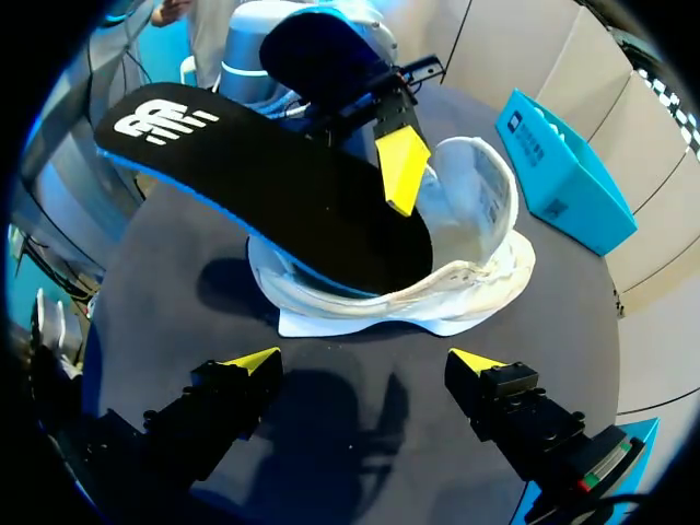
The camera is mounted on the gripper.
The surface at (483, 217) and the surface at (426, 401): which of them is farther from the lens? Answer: the surface at (426, 401)
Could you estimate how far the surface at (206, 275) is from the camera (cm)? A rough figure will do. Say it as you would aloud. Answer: twenty-one centimetres
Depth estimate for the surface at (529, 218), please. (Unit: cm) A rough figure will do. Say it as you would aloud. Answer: thirty-two centimetres
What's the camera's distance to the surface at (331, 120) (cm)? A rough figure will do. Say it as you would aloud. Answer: fourteen centimetres
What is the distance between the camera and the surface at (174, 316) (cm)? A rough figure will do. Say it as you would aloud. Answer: eighteen centimetres
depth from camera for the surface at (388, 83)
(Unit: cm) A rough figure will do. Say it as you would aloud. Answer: eleven centimetres
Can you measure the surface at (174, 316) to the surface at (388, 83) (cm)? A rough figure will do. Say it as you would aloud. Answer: twenty-eight centimetres
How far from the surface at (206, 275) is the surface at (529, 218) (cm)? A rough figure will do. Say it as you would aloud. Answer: forty-nine centimetres
